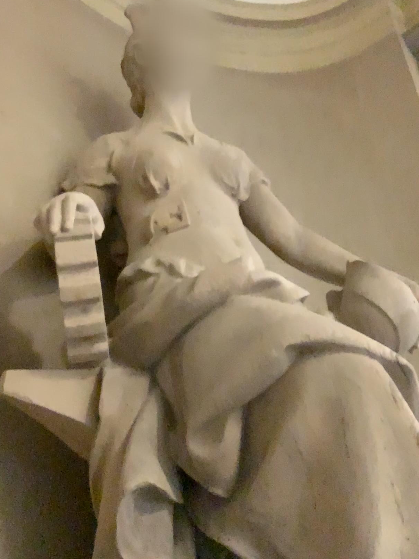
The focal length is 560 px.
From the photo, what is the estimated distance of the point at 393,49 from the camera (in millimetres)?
3861

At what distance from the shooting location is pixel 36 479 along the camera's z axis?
205cm

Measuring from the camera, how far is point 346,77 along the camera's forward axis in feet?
13.1

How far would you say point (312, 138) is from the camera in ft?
12.6

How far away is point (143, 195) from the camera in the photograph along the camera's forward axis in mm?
2389

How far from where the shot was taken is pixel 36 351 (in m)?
2.29

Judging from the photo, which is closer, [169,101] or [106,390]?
[106,390]

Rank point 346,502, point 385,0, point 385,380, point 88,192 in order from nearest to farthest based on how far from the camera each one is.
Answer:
point 346,502
point 385,380
point 88,192
point 385,0

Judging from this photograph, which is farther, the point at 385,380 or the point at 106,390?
the point at 106,390

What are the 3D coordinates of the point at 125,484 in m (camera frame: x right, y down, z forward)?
(-0.22, 0.52, 1.44)

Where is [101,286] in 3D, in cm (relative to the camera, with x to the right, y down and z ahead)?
(-48, 3, 252)

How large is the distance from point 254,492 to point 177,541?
0.30 metres

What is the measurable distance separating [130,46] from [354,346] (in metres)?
2.01

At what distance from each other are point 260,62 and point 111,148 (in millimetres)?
2040

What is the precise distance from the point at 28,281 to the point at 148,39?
1.31 meters

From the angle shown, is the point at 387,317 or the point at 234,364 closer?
the point at 234,364

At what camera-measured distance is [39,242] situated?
245 centimetres

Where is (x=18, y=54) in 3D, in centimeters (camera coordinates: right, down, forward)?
(-93, -109, 274)

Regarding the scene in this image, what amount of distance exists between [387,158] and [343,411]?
2.66m

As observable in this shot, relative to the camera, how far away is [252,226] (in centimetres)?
269

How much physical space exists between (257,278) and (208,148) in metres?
0.99

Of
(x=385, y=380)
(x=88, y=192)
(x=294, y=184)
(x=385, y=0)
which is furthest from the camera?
(x=385, y=0)

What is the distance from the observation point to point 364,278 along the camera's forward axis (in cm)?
211
